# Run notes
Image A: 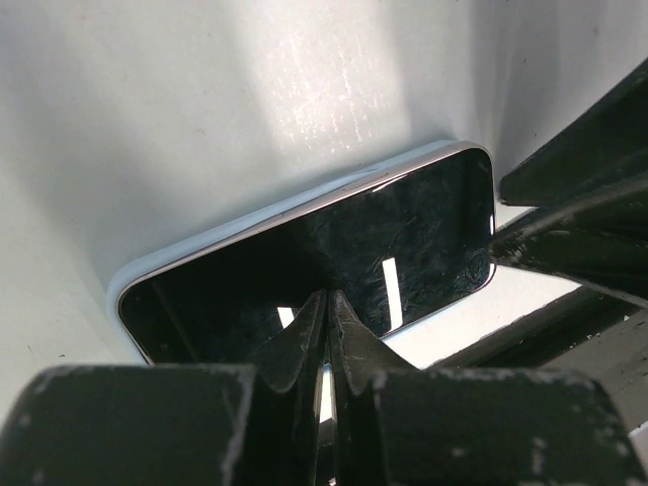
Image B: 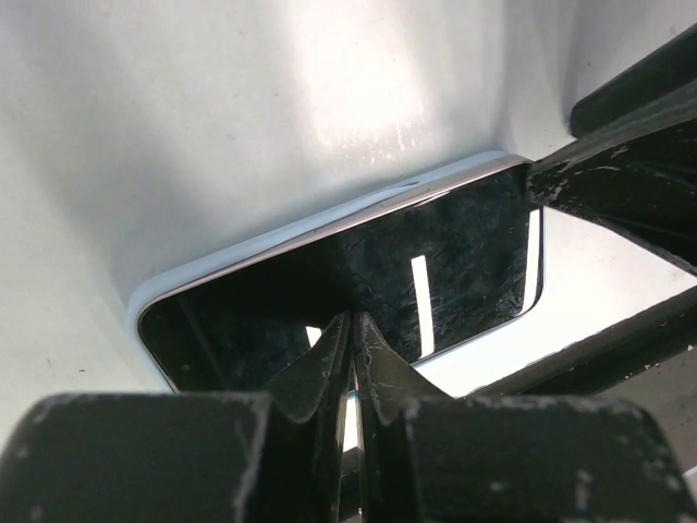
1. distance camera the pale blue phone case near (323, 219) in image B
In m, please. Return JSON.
{"value_m": 0.144}
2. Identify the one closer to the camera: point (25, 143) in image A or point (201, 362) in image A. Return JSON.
{"value": "point (25, 143) in image A"}
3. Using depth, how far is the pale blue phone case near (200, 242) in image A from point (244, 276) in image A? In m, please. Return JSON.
{"value_m": 0.019}
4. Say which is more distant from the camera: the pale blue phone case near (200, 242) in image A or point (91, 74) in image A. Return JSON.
{"value": "pale blue phone case near (200, 242) in image A"}
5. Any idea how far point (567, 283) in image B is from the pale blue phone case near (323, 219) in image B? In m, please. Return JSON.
{"value_m": 0.125}
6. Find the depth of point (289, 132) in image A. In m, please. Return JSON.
{"value_m": 0.139}
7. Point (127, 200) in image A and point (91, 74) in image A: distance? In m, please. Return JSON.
{"value_m": 0.038}
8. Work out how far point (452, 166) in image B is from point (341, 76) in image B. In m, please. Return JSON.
{"value_m": 0.051}
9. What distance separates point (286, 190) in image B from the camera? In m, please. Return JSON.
{"value_m": 0.141}
